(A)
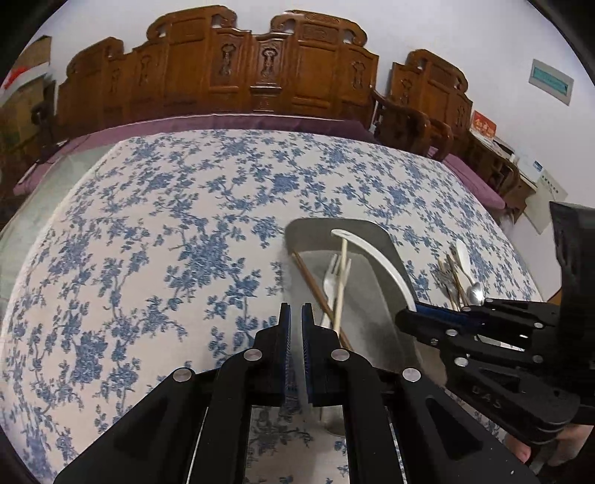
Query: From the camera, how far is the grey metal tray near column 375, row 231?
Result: About 25.6 cm.
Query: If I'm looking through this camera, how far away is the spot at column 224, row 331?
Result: About 20.5 cm.
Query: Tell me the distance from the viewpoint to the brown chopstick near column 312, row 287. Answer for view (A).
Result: About 24.2 cm.
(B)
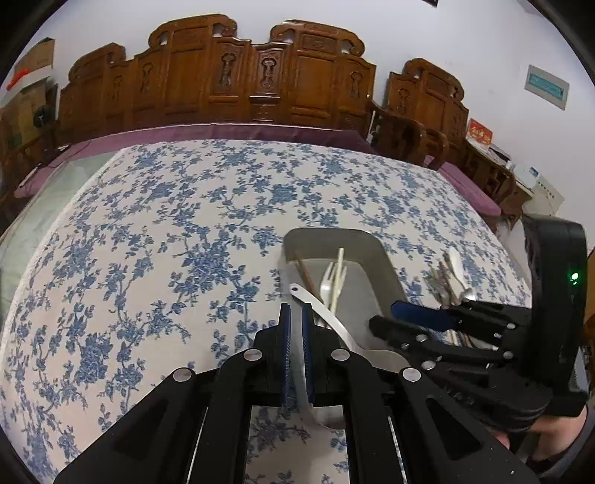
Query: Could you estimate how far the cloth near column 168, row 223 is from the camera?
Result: About 30.6 cm.
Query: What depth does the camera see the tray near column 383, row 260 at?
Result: About 26.0 cm.
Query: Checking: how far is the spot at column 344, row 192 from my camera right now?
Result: About 44.0 cm.
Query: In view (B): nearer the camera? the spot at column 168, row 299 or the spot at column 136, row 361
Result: The spot at column 136, row 361.
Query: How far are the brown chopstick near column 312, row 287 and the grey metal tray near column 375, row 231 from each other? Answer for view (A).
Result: About 9.8 cm.
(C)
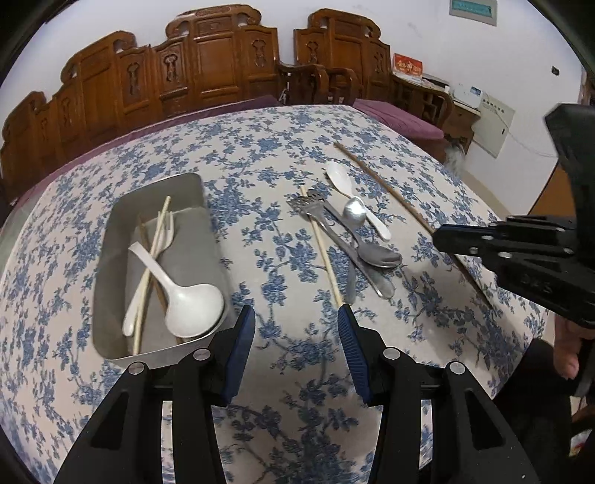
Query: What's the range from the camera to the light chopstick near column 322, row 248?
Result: About 24.4 cm.
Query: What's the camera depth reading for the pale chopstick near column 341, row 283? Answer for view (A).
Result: About 23.1 cm.
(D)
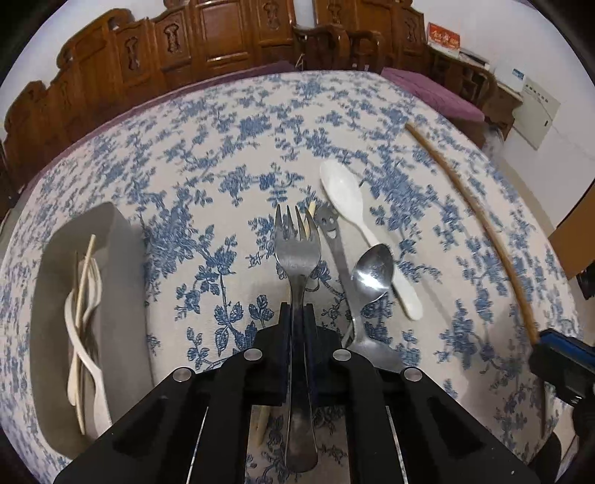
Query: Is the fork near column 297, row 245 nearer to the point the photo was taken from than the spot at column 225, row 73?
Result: Yes.
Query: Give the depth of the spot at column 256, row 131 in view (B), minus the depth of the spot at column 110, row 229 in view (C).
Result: 74.9 cm.
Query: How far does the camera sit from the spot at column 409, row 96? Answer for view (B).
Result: About 104.3 cm.
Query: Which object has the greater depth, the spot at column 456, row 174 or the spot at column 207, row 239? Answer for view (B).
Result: The spot at column 456, row 174.
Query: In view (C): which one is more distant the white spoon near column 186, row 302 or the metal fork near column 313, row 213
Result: The metal fork.
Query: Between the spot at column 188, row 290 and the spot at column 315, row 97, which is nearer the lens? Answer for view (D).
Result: The spot at column 188, row 290.
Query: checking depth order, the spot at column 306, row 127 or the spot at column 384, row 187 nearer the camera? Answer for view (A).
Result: The spot at column 384, row 187.
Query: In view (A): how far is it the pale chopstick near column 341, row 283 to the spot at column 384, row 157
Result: About 47.2 cm.
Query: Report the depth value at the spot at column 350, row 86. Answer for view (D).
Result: About 38.1 cm.
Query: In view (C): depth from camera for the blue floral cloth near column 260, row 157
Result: About 37.6 cm.
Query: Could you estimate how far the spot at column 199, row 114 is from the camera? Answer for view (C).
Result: About 88.5 cm.
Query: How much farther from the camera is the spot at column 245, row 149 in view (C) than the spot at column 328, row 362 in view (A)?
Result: 32.0 cm.
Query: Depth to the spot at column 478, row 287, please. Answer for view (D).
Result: About 15.6 cm.
